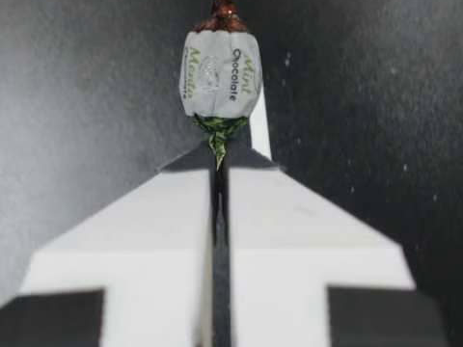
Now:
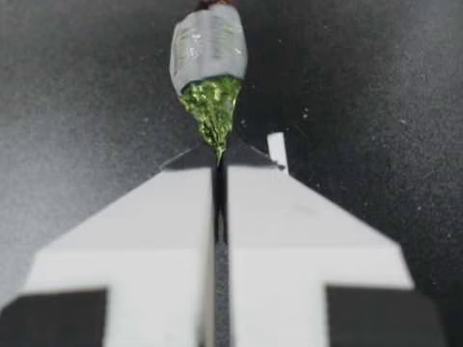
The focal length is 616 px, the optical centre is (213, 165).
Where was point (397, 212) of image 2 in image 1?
[382, 171]
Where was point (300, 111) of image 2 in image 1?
[282, 57]
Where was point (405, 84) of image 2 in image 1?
[397, 28]
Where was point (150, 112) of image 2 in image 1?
[117, 54]
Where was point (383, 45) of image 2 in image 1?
out of view
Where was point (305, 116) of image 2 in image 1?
[287, 62]
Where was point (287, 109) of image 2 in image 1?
[268, 54]
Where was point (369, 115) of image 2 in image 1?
[357, 62]
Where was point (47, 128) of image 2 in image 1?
[3, 71]
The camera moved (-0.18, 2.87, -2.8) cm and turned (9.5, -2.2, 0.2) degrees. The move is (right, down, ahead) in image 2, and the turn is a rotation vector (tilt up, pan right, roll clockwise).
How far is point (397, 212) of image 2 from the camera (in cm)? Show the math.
Same point in image 1: (382, 171)
Lens distortion: small
Corrected for the turn = (382, 171) rotated by (-9.5, 2.2, -0.2) degrees = (411, 274)
Shift in y = 274 - 212 = 62 px
Pixels from centre = 274 - 165 = 109 px
Depth = (focal length * move down - pixels from centre * move ahead) / shift = (616 * 2.87 - 109 * (-2.8)) / 62 = (1767.92 - (-305.2)) / 62 = 2073.12 / 62 = 33.4 cm
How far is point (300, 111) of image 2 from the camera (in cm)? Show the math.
Same point in image 1: (282, 57)
Lens distortion: small
Corrected for the turn = (282, 57) rotated by (-9.5, 2.2, -0.2) degrees = (305, 160)
Shift in y = 160 - 111 = 49 px
Pixels from centre = 160 - 165 = -5 px
Depth = (focal length * move down - pixels from centre * move ahead) / shift = (616 * 2.87 - (-5) * (-2.8)) / 49 = (1767.92 - 14) / 49 = 1753.92 / 49 = 35.8 cm
